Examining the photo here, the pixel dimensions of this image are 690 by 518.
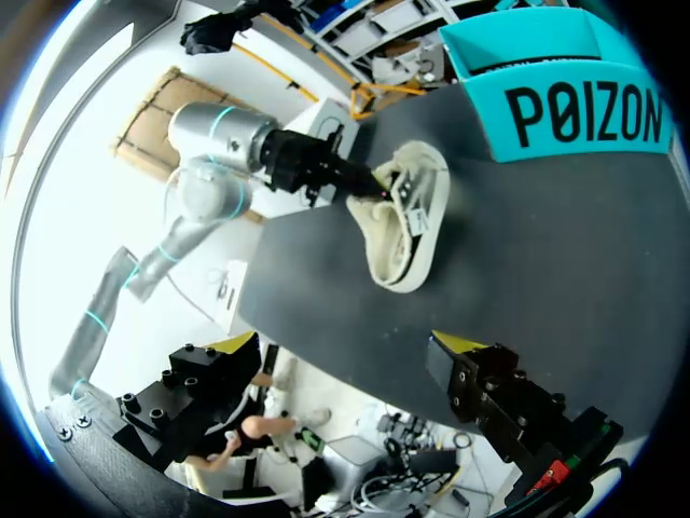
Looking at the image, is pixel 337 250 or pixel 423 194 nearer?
pixel 423 194

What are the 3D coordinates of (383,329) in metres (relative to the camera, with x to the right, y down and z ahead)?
(0.058, 0.111, 0.330)

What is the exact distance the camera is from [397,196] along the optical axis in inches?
10.71

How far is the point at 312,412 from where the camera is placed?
1.22 meters

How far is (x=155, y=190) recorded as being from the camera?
1.09 meters

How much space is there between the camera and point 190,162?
10.34 inches

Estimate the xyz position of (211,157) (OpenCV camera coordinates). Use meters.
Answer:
(-0.202, -0.150, 0.281)

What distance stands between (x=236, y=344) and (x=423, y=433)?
97.7 centimetres

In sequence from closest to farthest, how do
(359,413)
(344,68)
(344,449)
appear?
(344,449) → (359,413) → (344,68)

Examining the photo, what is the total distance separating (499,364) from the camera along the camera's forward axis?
0.07 metres

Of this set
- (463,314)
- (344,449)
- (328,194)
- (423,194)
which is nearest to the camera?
(463,314)

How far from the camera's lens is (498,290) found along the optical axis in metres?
0.23

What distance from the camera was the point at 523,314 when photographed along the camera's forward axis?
0.20m

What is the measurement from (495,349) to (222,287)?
164.6cm

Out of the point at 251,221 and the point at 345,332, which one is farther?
the point at 251,221

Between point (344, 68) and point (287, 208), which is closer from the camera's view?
point (287, 208)

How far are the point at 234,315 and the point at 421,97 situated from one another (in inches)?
51.22

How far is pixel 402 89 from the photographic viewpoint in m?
1.64

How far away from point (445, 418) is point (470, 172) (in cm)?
35.9

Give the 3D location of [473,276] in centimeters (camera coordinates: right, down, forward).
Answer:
(16.6, 2.7, 26.1)

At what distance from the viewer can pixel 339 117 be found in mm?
561

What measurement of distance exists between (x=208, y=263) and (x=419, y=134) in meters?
1.50

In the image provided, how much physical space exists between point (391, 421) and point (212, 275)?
141.3cm
